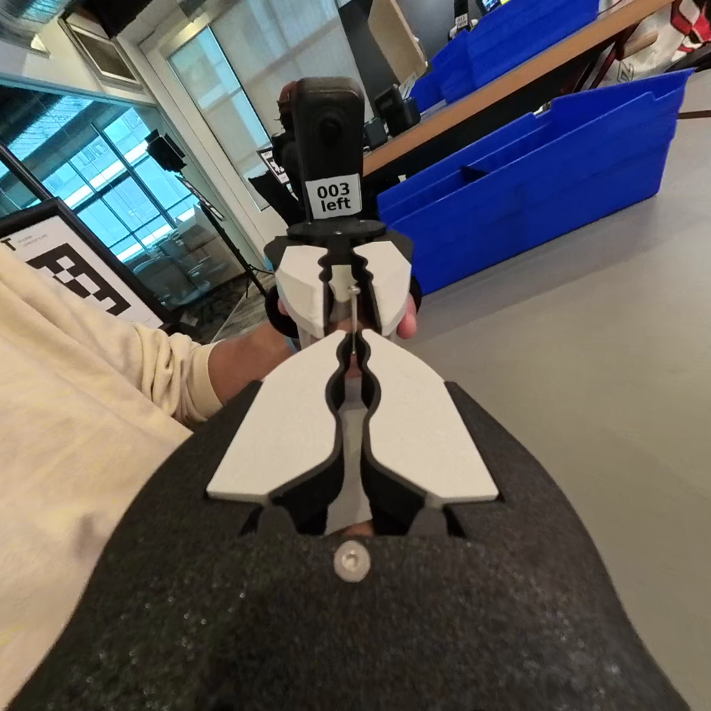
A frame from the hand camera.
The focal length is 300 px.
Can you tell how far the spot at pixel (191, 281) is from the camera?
4253 mm
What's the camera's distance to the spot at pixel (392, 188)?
484 mm
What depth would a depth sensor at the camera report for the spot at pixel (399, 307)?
134 mm
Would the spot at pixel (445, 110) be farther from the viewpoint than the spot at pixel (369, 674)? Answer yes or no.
yes
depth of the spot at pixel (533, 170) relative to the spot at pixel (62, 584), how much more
91 mm
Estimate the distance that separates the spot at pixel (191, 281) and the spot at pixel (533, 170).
4771 mm
